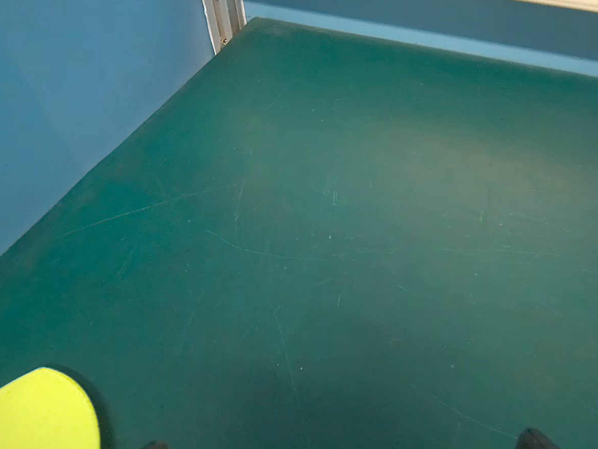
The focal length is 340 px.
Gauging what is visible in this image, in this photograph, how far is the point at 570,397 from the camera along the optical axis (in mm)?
145

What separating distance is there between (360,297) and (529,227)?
0.126m

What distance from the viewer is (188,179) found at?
25.8 centimetres

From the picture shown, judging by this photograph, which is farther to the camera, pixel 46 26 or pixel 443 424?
pixel 46 26

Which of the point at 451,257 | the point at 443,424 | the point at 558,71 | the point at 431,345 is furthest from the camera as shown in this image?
the point at 558,71

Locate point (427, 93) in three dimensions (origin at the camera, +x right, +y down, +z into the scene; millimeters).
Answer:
(122, -112, 319)

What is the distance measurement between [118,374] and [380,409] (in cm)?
12.7

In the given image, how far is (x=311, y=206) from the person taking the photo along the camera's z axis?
0.770 ft

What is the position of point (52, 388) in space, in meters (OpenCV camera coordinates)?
(-0.113, 0.071, 0.166)

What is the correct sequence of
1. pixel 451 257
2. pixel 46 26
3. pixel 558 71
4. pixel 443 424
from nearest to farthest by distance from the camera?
1. pixel 443 424
2. pixel 451 257
3. pixel 46 26
4. pixel 558 71

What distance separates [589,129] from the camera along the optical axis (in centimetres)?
27.5

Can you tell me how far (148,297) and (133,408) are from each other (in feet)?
0.182

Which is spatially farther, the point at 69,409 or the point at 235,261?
the point at 235,261

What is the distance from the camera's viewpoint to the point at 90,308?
0.647ft

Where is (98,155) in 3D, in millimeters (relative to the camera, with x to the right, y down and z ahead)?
(-167, -52, 318)

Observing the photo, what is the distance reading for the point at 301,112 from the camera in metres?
0.305

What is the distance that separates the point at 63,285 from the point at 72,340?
0.036 meters

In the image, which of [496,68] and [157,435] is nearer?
[157,435]

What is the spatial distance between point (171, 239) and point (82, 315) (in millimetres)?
60

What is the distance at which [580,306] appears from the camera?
174 millimetres

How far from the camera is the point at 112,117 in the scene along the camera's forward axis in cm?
33.2

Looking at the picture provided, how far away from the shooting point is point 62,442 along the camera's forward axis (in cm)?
15.1

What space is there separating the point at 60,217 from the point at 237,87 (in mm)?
175
